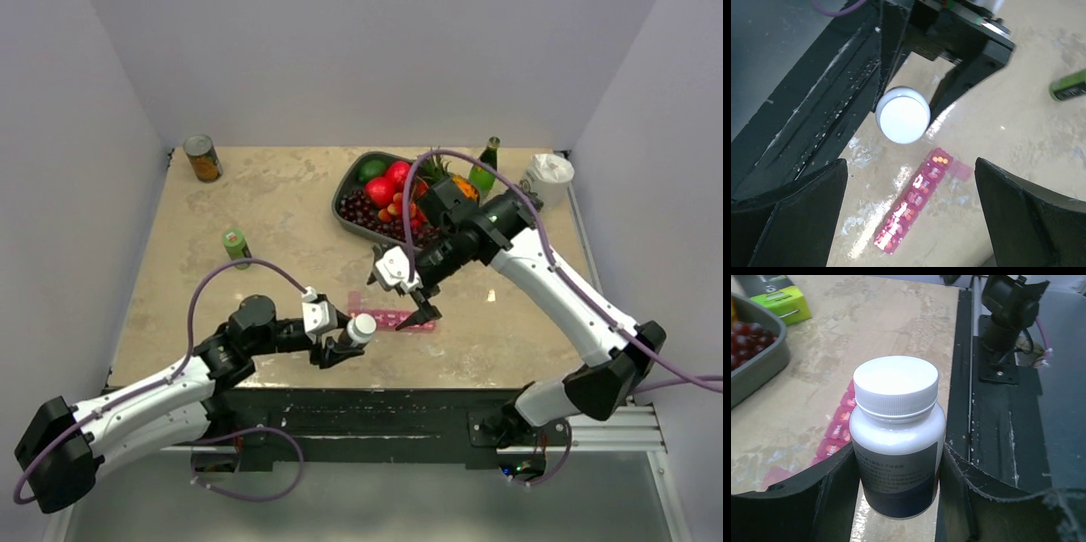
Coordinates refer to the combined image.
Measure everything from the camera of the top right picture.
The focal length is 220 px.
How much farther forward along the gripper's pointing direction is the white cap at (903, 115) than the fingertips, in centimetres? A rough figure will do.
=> 4 cm
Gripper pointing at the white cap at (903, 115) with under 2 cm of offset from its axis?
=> yep
